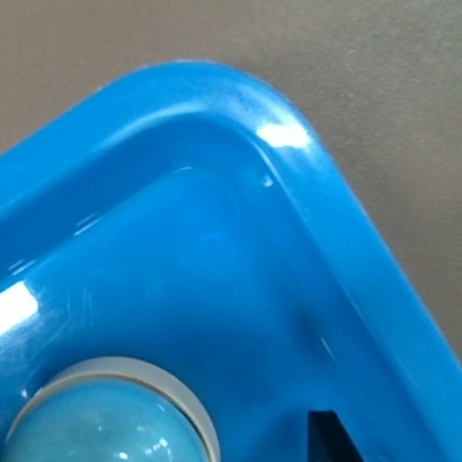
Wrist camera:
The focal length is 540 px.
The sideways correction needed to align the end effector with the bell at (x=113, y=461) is 0.7 centimetres left.
